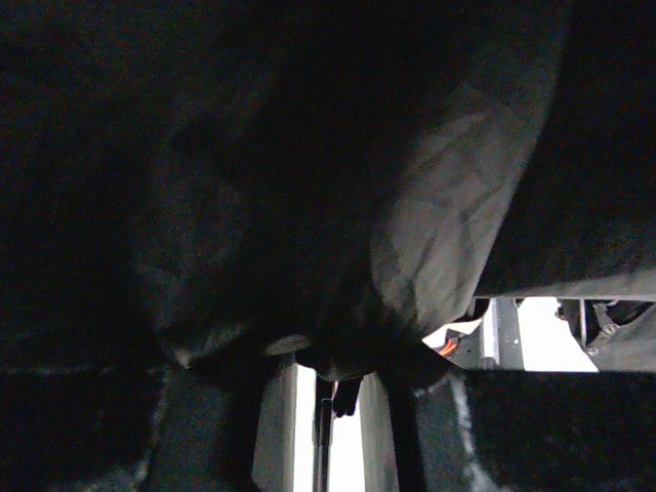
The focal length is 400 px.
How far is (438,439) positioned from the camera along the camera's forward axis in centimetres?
5.0

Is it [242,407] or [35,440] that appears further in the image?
[242,407]

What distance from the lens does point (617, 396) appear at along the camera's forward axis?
0.03 metres

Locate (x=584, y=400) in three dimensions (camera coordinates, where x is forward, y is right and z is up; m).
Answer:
(0.032, 0.021, -0.012)

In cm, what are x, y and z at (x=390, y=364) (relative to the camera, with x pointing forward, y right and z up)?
(7.8, 1.1, -2.2)

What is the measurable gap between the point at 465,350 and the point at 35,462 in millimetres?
544

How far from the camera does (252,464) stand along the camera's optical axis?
67 millimetres

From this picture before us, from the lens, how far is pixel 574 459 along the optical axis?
3.0 centimetres

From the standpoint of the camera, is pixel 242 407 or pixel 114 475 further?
pixel 242 407

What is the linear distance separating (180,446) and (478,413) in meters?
0.03

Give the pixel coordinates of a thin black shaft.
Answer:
(323, 441)

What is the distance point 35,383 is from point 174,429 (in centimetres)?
1.3

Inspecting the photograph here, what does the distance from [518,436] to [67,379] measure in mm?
37

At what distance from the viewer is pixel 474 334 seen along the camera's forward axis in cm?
53.5

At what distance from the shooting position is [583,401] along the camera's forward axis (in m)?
0.03

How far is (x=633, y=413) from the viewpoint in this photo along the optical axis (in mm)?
32

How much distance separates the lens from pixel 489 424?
0.112 ft

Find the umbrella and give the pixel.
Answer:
[451,204]
